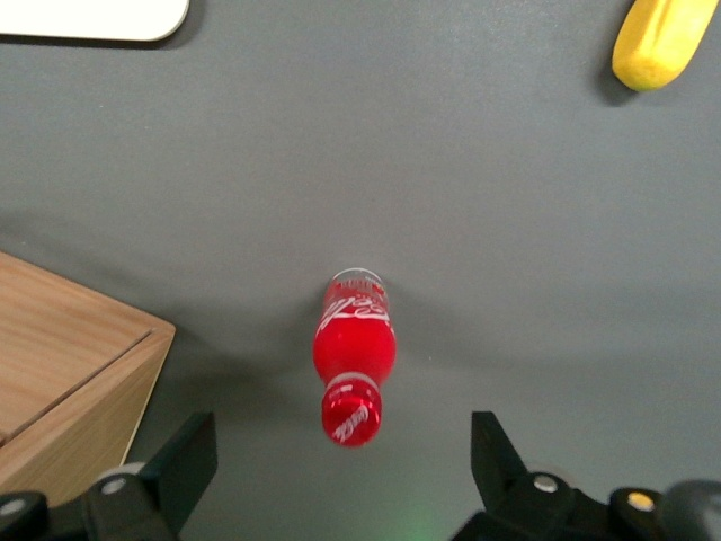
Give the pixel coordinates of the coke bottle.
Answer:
353,352
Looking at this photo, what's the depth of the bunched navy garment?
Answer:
Not found
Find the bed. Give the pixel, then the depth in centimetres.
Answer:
Not in this picture
